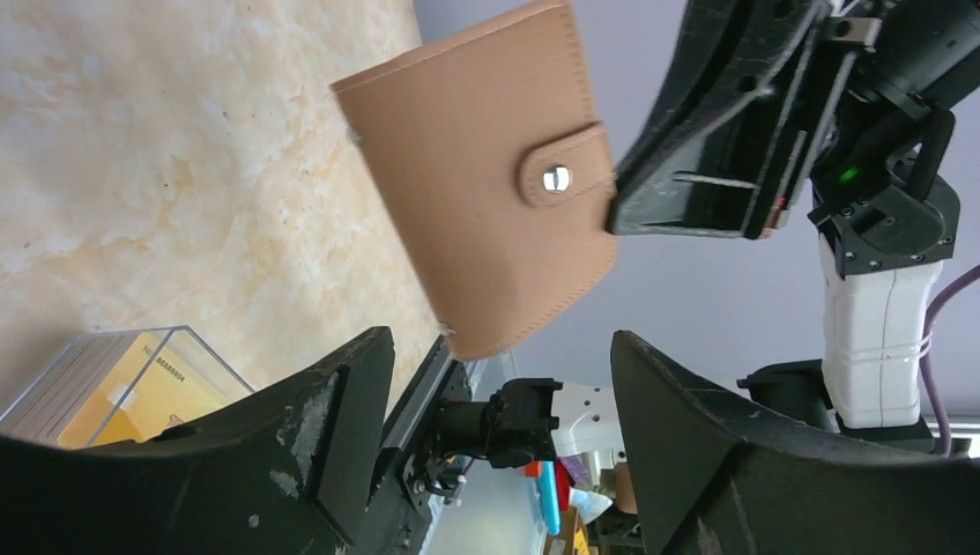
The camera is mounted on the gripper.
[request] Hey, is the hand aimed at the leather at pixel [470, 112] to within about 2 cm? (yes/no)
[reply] No.
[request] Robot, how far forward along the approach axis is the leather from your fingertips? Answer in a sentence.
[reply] Along the gripper's pointing direction, the leather lies ahead of the fingertips by 5.4 cm.
